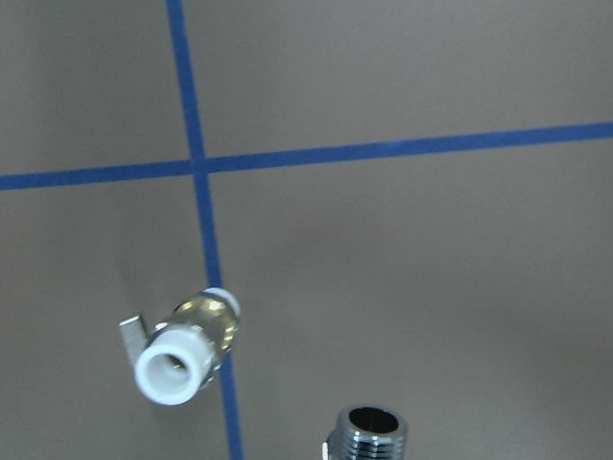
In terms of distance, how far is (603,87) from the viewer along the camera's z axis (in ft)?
1.016

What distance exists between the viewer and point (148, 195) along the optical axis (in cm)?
34.6

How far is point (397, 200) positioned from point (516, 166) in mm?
77

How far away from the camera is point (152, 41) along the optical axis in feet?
1.073

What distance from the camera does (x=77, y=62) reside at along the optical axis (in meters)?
0.333

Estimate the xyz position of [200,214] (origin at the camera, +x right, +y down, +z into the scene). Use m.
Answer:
(-0.070, -0.011, 0.345)

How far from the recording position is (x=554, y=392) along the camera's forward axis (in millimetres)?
348

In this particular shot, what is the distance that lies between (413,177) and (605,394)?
0.645 feet

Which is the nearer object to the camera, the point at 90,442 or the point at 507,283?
the point at 507,283

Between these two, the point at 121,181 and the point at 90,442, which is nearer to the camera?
the point at 121,181

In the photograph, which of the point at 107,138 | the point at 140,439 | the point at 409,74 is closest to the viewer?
the point at 409,74

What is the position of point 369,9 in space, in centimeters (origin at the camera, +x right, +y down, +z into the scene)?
(3.9, -13.5, 31.3)

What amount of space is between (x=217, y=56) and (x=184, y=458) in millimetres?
282

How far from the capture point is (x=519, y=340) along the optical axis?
0.343 m

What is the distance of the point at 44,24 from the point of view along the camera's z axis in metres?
0.331

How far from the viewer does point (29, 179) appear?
35.0 cm

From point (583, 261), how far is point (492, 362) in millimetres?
88

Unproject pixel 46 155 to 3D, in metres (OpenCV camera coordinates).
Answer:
(-0.174, -0.050, 0.346)

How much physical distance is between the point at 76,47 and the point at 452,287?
290 mm

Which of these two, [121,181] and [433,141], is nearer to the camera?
[433,141]

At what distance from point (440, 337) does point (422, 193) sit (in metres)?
0.098

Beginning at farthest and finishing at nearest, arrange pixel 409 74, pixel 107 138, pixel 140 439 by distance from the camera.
pixel 140 439 > pixel 107 138 > pixel 409 74

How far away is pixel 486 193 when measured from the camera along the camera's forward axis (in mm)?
327
